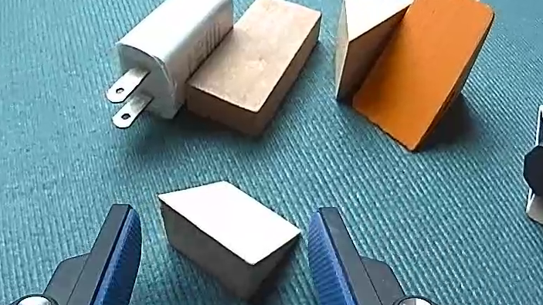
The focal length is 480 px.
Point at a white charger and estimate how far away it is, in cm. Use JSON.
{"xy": [171, 42], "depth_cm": 15.0}
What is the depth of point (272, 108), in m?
0.165
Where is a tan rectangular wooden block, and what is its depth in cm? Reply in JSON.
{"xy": [243, 81], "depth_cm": 16.1}
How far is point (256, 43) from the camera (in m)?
0.173
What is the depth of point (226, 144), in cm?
16.0
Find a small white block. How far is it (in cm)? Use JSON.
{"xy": [235, 238], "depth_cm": 11.0}
